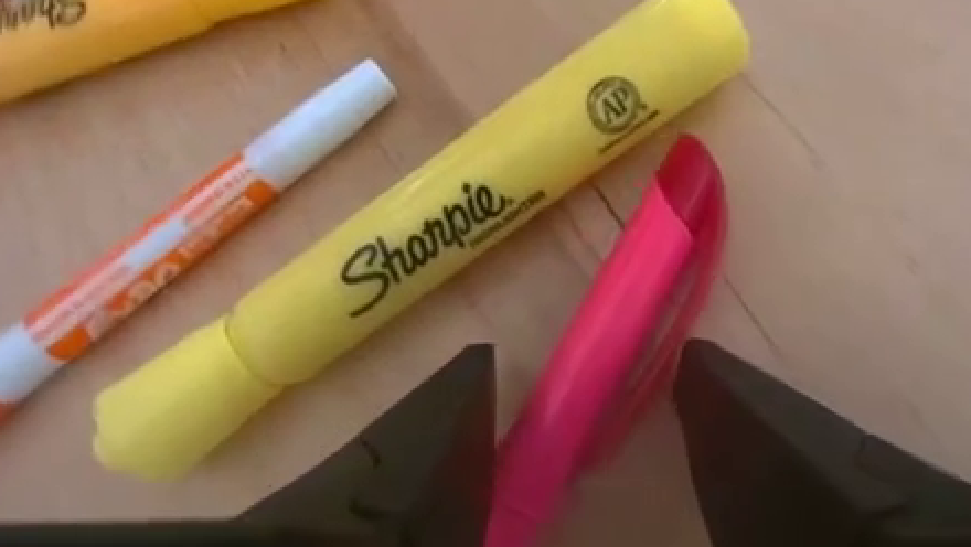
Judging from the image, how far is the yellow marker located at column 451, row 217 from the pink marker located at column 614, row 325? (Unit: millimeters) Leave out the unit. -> 29
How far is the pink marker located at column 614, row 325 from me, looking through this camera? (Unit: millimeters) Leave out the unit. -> 102
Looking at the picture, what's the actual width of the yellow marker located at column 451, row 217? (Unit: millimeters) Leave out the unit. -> 17
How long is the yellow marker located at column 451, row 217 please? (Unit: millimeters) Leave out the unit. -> 123
